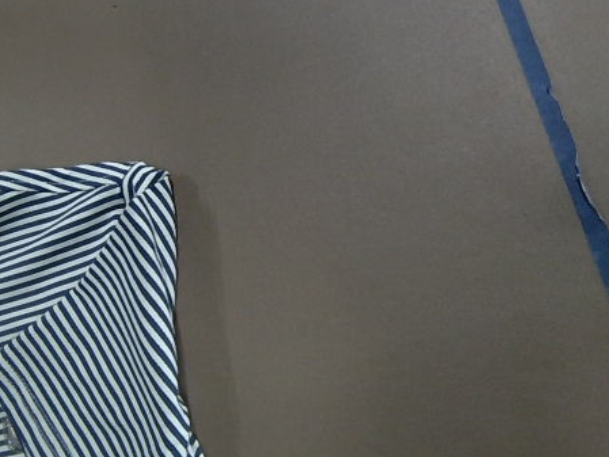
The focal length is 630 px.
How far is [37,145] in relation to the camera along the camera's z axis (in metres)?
0.391

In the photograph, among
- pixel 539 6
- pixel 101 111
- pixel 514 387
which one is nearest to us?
pixel 514 387

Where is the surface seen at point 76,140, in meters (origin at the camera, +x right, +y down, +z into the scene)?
(-0.140, -0.054, 0.383)

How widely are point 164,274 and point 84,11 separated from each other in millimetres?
183

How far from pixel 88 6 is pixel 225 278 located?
0.202 metres

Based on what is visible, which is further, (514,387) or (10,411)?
(10,411)

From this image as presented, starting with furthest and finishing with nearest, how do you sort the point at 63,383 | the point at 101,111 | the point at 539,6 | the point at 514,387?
the point at 101,111
the point at 63,383
the point at 539,6
the point at 514,387

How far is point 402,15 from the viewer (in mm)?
331

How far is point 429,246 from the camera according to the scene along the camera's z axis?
0.309 m

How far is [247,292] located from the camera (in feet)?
1.097

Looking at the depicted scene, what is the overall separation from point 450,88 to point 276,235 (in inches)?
4.64

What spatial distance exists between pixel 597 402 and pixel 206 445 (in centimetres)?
18.9

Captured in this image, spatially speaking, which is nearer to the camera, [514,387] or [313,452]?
[514,387]

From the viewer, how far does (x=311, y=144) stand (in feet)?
1.101

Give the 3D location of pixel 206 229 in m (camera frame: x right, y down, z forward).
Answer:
(-0.054, 0.001, 0.348)

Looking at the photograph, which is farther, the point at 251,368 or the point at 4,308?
the point at 4,308

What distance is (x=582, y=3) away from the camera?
11.98 inches

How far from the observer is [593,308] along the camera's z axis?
0.283 meters

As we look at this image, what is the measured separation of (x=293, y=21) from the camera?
35.0 centimetres

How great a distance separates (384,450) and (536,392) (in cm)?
7.5

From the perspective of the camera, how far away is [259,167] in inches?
13.50

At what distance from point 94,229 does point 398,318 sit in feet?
0.594

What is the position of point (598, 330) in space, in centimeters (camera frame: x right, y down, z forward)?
(13.1, 4.5, 28.1)
